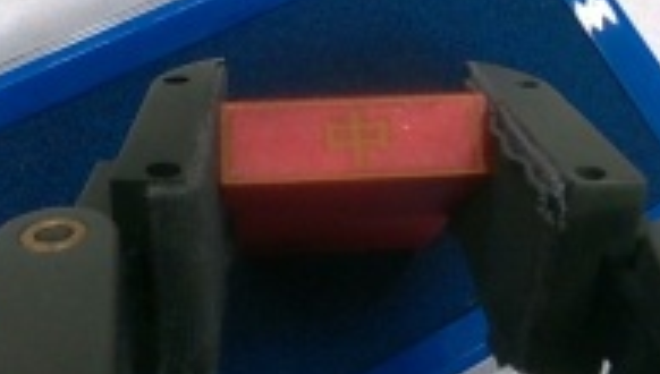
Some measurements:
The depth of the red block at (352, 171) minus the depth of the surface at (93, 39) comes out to -49 millimetres.
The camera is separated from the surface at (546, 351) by 85 millimetres.
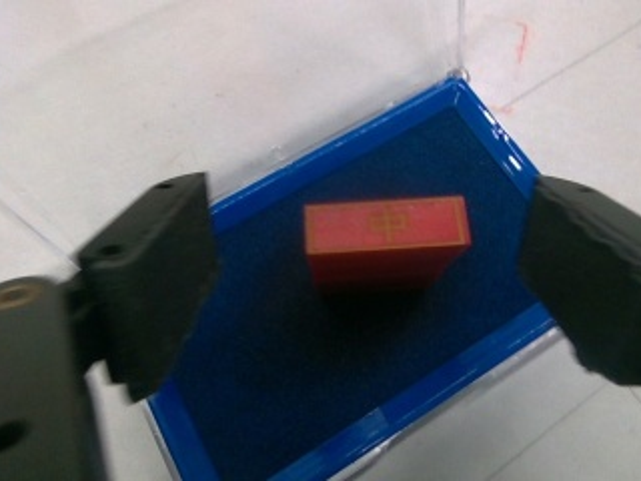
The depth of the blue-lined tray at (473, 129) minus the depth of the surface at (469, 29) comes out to -30 millimetres.
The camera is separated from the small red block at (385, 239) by 90 millimetres.
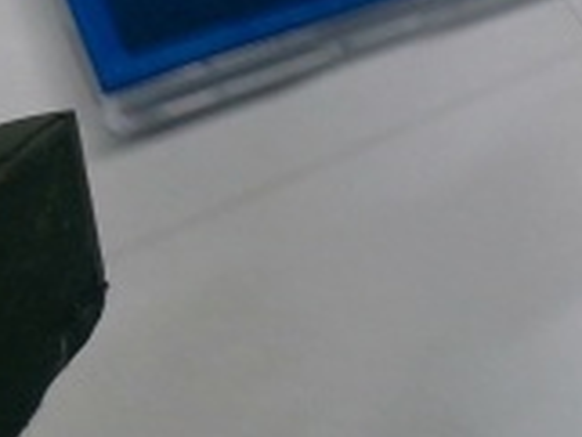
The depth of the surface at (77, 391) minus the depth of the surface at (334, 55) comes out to -27 millimetres.
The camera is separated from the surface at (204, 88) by 191 millimetres.
